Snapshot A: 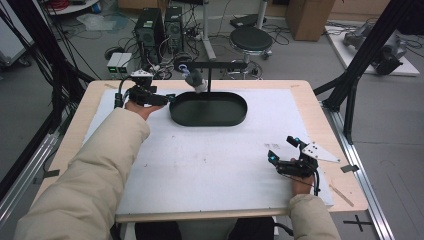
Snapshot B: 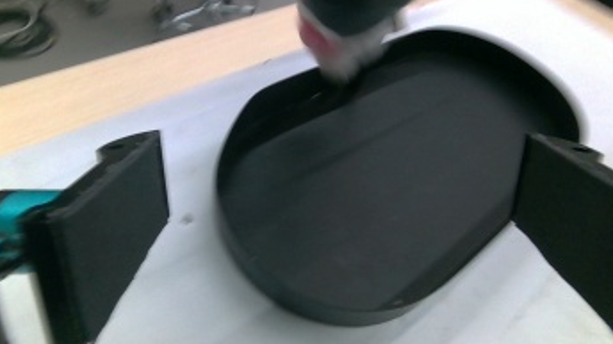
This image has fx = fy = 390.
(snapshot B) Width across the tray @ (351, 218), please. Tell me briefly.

The width across the tray @ (351, 218) works out to 15.8 cm.

